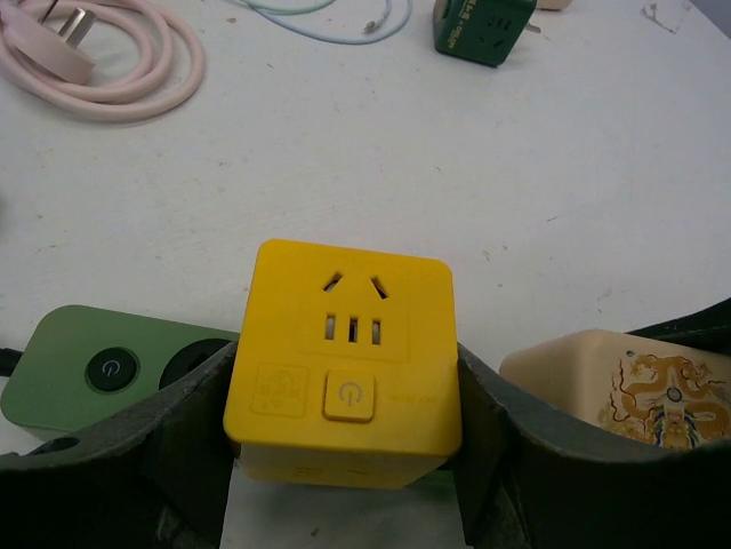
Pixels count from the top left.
**Point (532, 507) and point (303, 252): distance, in cm? Just the number.**
8.3

**Give the depth of point (532, 507) relative to the camera. I need it in cm. Just the number.**
7.3

**how far away is point (5, 254) from the camera in this shot
I need it in cm. Just the number.**
19.5

**What depth does the camera see point (59, 63) at, in cm? Just the number.**
22.2

**I want to know how far point (303, 252) is from the camera. I need it in cm. Just the number.**
12.6

**What's the distance between point (5, 254) and point (59, 63), in cm? Just the number.**
10.2

**What depth does the camera see point (199, 256) at, in cm? Just the number.**
21.7

